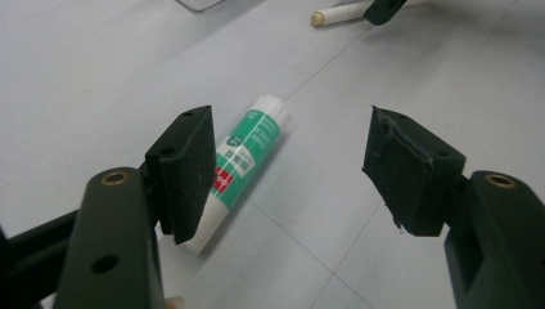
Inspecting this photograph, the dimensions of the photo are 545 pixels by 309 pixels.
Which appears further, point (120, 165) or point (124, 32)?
point (124, 32)

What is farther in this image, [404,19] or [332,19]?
[404,19]

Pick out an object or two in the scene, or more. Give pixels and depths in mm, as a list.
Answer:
- green-and-white tube (241,157): 146 mm

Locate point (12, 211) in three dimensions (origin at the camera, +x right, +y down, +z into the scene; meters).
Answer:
(-0.133, 0.029, 0.142)

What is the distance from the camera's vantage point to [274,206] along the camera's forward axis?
160 mm

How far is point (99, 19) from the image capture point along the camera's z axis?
8.68 inches

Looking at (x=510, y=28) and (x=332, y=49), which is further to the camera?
(x=510, y=28)

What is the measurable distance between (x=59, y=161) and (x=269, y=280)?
0.443 feet

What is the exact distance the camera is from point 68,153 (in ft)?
0.529

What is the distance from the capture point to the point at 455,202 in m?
0.074

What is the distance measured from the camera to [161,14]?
0.762 ft

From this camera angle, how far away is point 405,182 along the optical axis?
84 mm

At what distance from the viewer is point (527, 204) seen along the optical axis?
63 mm

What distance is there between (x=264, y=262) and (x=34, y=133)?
0.510 ft

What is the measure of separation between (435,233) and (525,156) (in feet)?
0.601

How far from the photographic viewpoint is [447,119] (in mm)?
212

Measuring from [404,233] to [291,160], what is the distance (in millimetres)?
79

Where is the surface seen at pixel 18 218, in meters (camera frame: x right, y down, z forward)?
(-0.129, 0.032, 0.141)
